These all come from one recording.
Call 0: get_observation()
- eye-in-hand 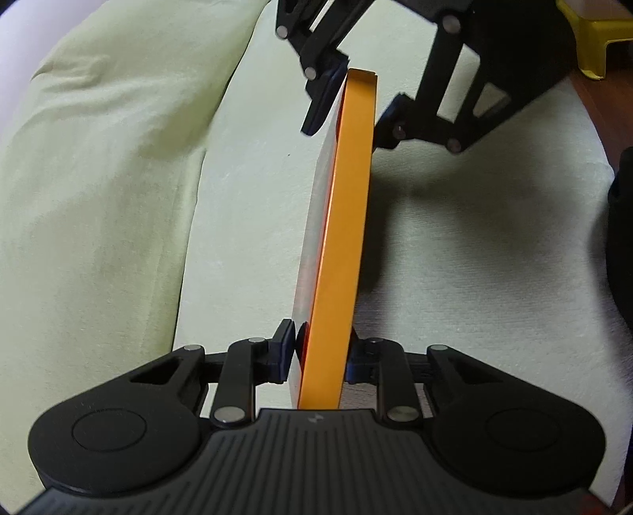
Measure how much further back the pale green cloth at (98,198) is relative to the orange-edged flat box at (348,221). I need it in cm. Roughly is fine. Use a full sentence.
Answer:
Along the optical axis, the pale green cloth at (98,198) lies beyond the orange-edged flat box at (348,221) by 25 centimetres.
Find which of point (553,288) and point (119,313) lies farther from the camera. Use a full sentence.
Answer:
Of point (553,288) and point (119,313), the one sitting further away is point (119,313).
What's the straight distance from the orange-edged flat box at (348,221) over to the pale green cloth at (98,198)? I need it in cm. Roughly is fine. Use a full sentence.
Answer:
A straight line from the orange-edged flat box at (348,221) to the pale green cloth at (98,198) would be 43 centimetres long.
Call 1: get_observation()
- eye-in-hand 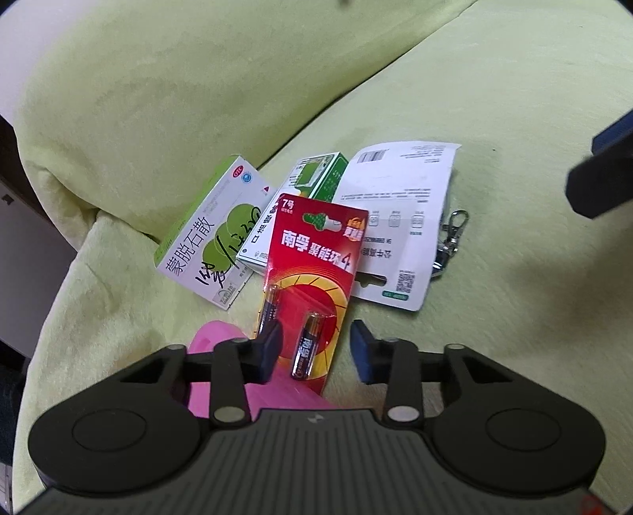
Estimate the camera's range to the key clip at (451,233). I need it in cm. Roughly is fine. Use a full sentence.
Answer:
In camera coordinates, the key clip at (451,233) has a depth of 16 centimetres.
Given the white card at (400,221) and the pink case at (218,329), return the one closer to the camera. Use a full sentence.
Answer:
Of the pink case at (218,329) and the white card at (400,221), the one nearer the lens is the white card.
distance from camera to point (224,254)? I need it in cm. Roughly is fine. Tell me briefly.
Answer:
Point (224,254) sits 25 centimetres from the camera.
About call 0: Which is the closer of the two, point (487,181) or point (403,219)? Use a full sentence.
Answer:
Of point (487,181) and point (403,219), the one in front from the camera's view is point (487,181).
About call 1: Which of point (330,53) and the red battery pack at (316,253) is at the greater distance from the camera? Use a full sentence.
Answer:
Of point (330,53) and the red battery pack at (316,253), the more remote from the camera is point (330,53).
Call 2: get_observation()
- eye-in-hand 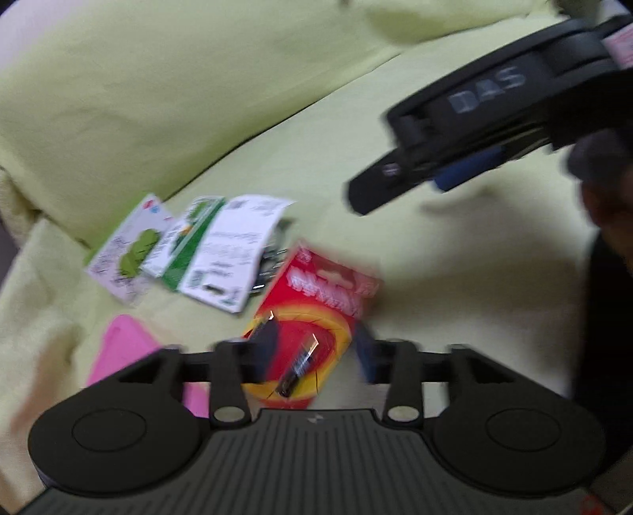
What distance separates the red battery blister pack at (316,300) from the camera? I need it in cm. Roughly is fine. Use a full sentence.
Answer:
The distance between the lens and the red battery blister pack at (316,300) is 15 centimetres.
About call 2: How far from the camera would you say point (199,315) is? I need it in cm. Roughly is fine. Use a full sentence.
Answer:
From where the picture was taken, point (199,315) is about 25 centimetres away.
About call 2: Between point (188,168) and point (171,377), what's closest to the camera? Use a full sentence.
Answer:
Comparing how far point (188,168) and point (171,377) are from the camera, the nearer is point (171,377).
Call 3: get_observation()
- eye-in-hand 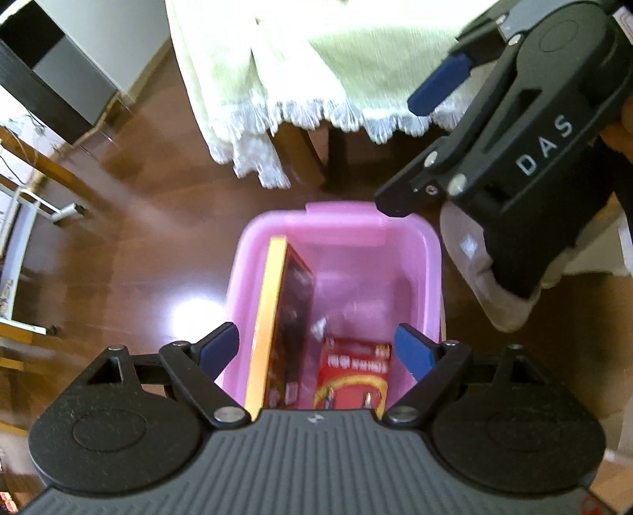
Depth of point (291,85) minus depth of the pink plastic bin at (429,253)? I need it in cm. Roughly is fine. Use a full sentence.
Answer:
The depth offset of point (291,85) relative to the pink plastic bin at (429,253) is 8 centimetres.
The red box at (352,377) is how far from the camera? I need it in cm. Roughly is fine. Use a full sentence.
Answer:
The range from the camera to the red box at (352,377) is 32 centimetres.
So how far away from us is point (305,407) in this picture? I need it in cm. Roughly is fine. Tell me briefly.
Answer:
The camera is separated from point (305,407) by 32 centimetres.
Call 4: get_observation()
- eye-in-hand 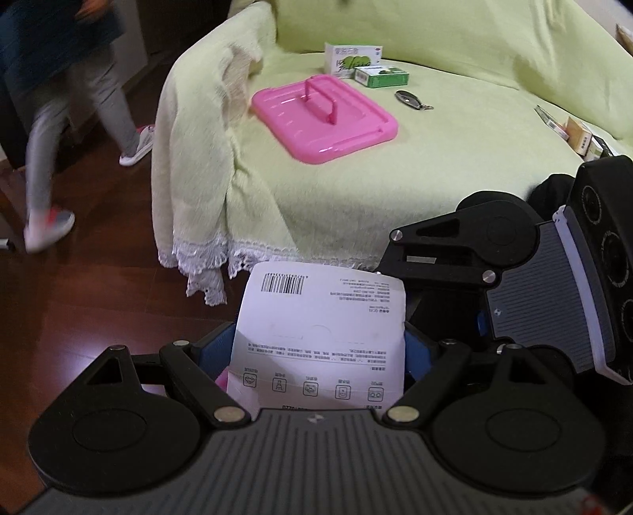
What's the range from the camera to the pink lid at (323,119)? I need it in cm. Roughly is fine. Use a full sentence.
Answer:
From the lens, the pink lid at (323,119) is about 43 centimetres away.
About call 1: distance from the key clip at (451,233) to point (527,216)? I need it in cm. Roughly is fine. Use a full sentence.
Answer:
The key clip at (451,233) and point (527,216) sit about 5 centimetres from each other.
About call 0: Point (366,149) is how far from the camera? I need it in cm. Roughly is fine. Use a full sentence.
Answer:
Seen from the camera, point (366,149) lies at a depth of 11 centimetres.
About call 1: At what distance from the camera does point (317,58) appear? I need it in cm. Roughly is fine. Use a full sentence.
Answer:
Judging by eye, point (317,58) is 34 centimetres from the camera.
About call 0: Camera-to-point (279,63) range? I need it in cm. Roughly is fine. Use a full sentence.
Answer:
Relative to the camera, point (279,63) sits at a depth of 40 centimetres.
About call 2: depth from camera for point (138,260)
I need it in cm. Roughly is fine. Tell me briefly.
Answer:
The camera depth at point (138,260) is 30 centimetres.
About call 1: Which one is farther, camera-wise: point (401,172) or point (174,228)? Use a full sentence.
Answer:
Of the two, point (401,172) and point (174,228), the farther is point (174,228).
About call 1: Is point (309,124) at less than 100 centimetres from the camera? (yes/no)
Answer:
Yes.
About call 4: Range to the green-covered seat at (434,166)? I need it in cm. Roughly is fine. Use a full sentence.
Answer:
The camera depth at the green-covered seat at (434,166) is 40 centimetres.
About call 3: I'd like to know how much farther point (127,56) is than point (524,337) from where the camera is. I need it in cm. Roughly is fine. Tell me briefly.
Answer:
The range offset of point (127,56) beyond point (524,337) is 72 centimetres.
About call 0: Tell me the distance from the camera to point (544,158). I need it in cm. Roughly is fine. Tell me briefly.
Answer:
From the lens, point (544,158) is about 12 centimetres away.
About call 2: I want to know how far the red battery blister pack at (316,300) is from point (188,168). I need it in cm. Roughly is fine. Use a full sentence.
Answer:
The estimated distance from point (188,168) to the red battery blister pack at (316,300) is 41 centimetres.
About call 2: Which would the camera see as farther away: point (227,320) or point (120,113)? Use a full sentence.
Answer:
Of point (227,320) and point (120,113), the more remote from the camera is point (120,113).
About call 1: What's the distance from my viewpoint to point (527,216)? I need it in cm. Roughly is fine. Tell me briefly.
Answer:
In camera coordinates, point (527,216) has a depth of 13 centimetres.
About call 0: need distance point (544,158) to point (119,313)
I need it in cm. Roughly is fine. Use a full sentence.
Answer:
A string stretched from point (544,158) to point (119,313) would measure 49 centimetres.
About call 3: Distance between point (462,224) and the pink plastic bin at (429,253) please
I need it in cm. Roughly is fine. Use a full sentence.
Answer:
The Euclidean distance from point (462,224) to the pink plastic bin at (429,253) measures 30 centimetres.
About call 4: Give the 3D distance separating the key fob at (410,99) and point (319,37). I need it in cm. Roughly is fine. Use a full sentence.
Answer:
The distance from the key fob at (410,99) to point (319,37) is 37 centimetres.
